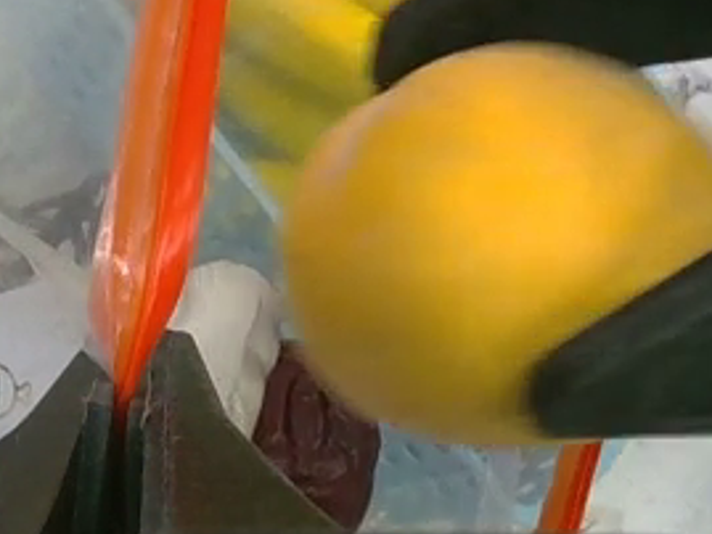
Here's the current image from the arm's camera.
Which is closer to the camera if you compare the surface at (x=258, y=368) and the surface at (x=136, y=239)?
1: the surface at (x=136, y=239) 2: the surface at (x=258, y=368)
1
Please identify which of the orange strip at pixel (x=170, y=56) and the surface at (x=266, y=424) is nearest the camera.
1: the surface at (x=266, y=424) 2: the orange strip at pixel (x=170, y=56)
2
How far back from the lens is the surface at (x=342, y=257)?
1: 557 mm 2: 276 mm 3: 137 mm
3
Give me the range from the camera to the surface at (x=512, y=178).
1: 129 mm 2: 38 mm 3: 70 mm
1
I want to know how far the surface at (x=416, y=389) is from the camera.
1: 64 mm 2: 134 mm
2
